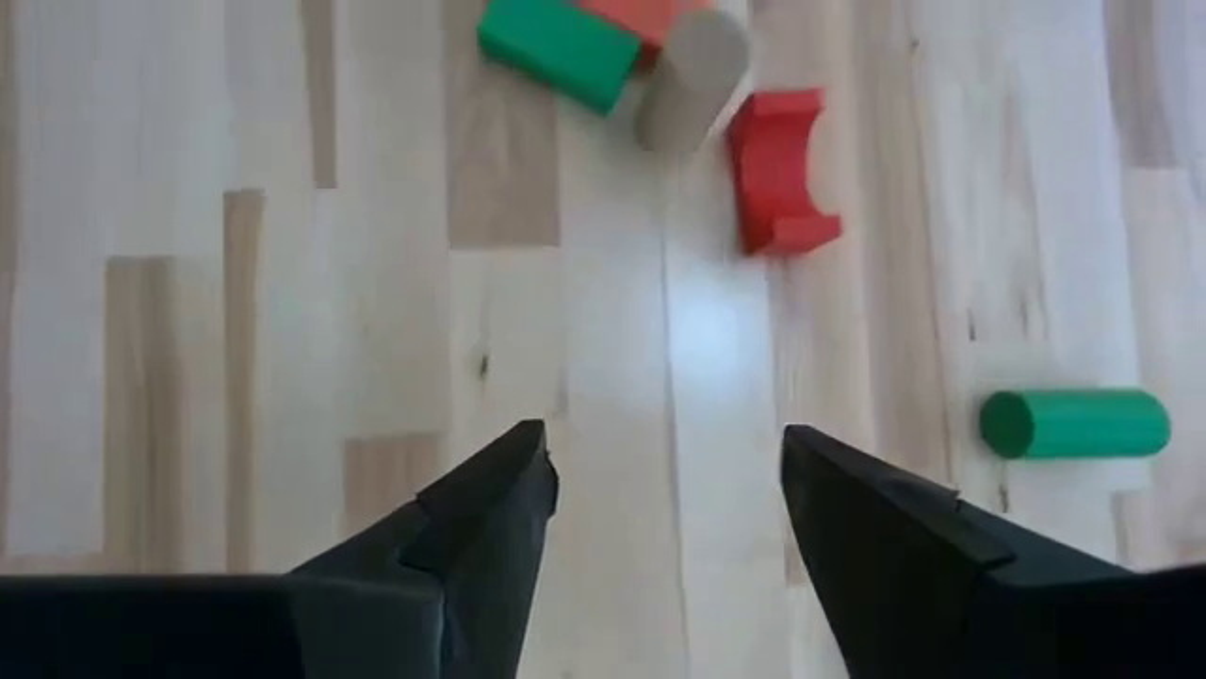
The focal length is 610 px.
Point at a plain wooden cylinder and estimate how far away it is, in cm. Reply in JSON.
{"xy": [696, 76], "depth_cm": 20.3}
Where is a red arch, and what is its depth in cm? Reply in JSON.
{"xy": [782, 170], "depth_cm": 25.6}
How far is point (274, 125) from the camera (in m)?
0.245
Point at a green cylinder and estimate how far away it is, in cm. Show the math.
Location: (1075, 423)
Endpoints: (1075, 389), (1075, 459)
Size in the image = 459 - 389 = 70 px
True size ≈ 2.8 cm
Distance from the camera = focal length * true size / size in the image = 610 * 2.8 / 70 = 24.4 cm
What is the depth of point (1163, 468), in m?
0.277
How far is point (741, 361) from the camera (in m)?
0.260
